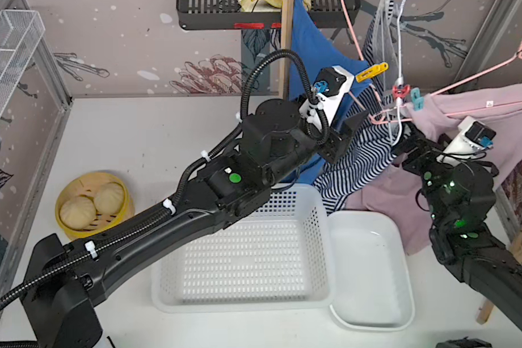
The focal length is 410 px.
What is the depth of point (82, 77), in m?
1.230
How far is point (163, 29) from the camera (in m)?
1.120
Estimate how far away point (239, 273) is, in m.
0.891
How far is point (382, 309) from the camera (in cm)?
84.6
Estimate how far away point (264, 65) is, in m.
0.469
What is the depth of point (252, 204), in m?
0.536
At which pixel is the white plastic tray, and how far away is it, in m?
(367, 282), 0.879 m
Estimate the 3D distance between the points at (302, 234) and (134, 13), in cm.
70.1
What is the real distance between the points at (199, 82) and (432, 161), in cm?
73.2
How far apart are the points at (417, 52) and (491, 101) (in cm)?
55.3
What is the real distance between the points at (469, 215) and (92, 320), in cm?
54.2
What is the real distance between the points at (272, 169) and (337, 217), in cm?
41.5
